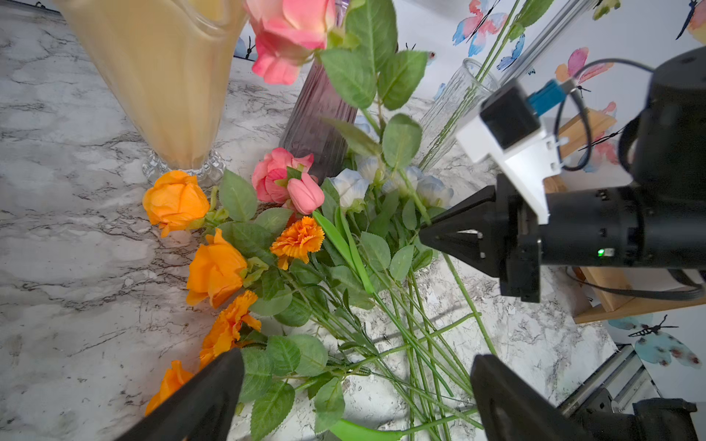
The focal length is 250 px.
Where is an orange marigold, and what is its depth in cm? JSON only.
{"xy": [300, 241], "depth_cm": 27.1}
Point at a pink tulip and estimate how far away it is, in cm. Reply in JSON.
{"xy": [305, 192], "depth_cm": 28.8}
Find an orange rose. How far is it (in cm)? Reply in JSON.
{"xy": [175, 203], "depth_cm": 26.3}
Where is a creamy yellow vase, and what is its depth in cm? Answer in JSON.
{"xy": [160, 46], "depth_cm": 16.4}
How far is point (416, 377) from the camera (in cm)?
33.0
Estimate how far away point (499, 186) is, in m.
0.208
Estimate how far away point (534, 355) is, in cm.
44.4
